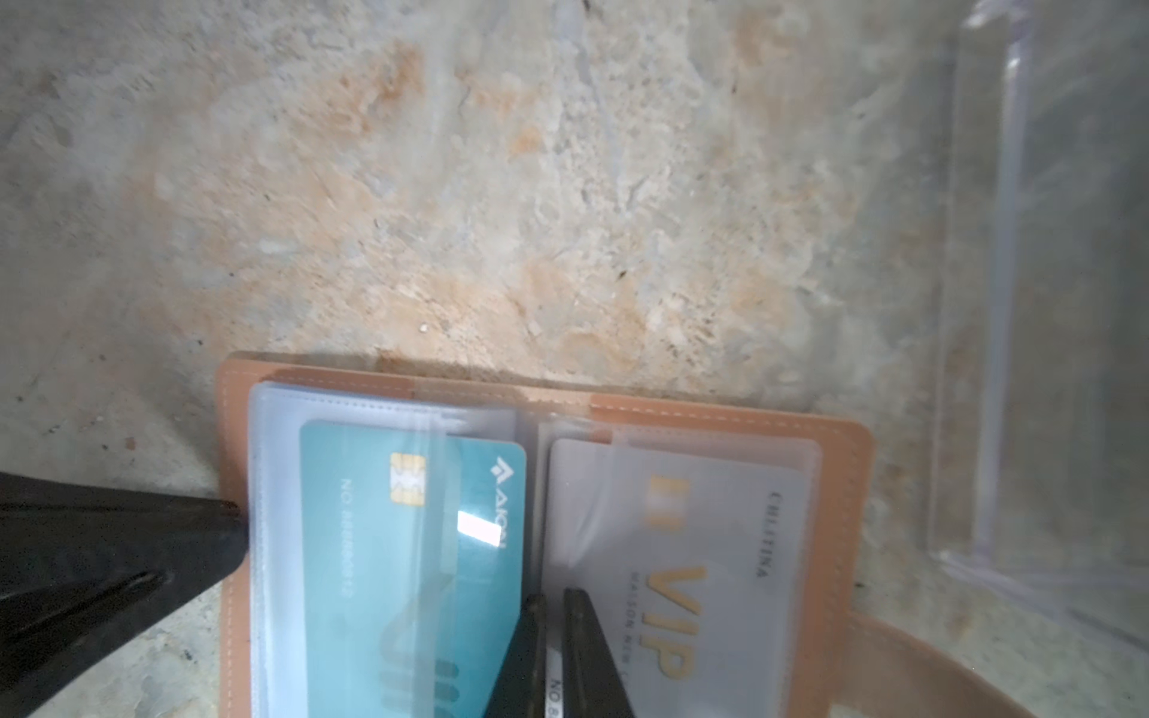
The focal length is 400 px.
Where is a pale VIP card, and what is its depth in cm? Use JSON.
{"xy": [676, 534], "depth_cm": 9.6}
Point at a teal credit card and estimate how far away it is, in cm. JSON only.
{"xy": [413, 499], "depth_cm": 10.4}
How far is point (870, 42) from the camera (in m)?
0.082
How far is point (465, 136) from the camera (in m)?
0.097
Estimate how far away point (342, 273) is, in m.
0.105
